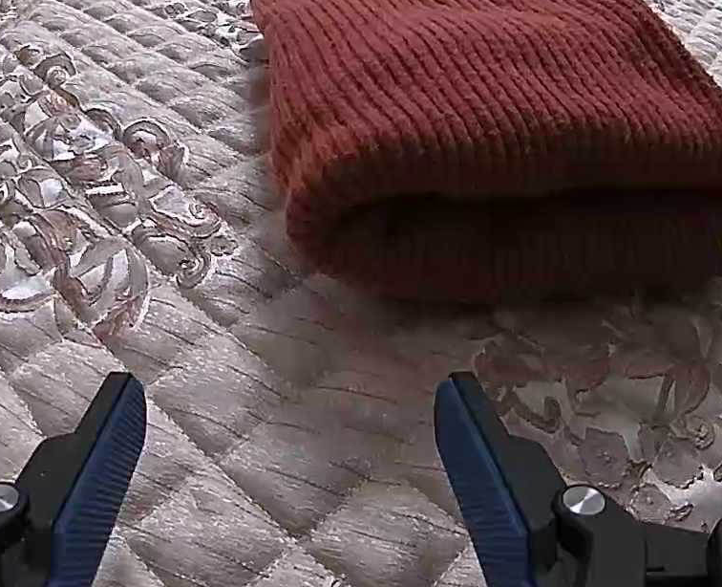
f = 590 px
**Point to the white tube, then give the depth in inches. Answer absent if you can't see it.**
absent

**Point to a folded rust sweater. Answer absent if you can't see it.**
(497, 104)

